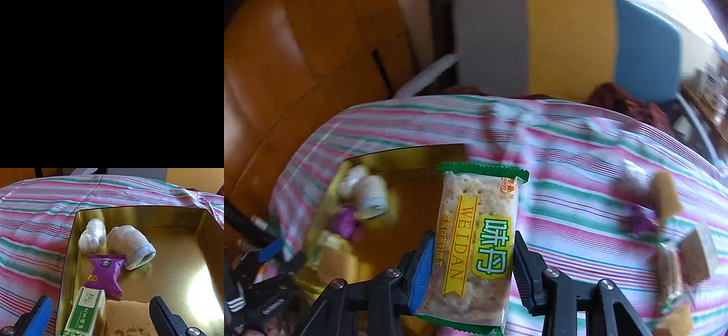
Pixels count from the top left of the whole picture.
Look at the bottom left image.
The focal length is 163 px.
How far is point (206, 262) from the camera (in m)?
0.254
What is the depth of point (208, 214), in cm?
27.3
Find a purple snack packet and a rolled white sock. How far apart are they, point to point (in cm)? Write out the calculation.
Purple snack packet: at (106, 274), depth: about 21.7 cm
Rolled white sock: at (129, 245), depth: about 24.1 cm
Difference across the image: about 5.3 cm
Depth difference = 24.1 - 21.7 = 2.4 cm
Distance = sqrt(difference across the image^2 + depth difference^2) = sqrt(5.3^2 + 2.4^2) = 5.8 cm
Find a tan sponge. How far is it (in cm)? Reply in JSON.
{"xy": [129, 327], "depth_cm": 15.6}
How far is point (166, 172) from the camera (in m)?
0.816
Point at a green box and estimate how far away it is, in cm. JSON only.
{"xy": [84, 317], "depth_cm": 17.2}
